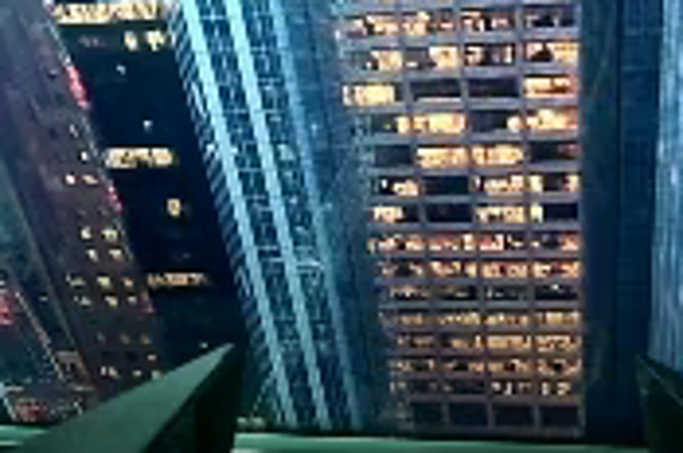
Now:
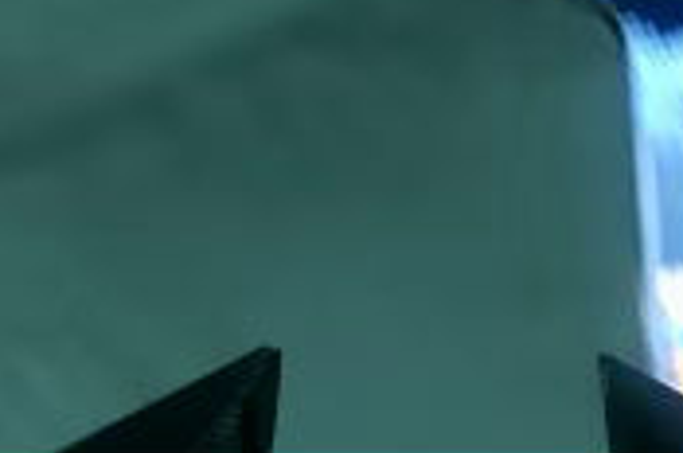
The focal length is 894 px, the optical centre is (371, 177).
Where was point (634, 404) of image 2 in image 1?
on the gripper
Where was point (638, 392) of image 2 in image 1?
on the gripper
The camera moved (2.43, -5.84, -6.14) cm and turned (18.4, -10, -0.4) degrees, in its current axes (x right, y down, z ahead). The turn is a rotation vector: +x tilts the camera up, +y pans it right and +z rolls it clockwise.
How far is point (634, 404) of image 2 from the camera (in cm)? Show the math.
In image 1: it moves with the camera, so can't triangulate
Depth ≈ 14.0 cm
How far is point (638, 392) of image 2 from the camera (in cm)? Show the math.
In image 1: it moves with the camera, so can't triangulate
Depth ≈ 14.2 cm
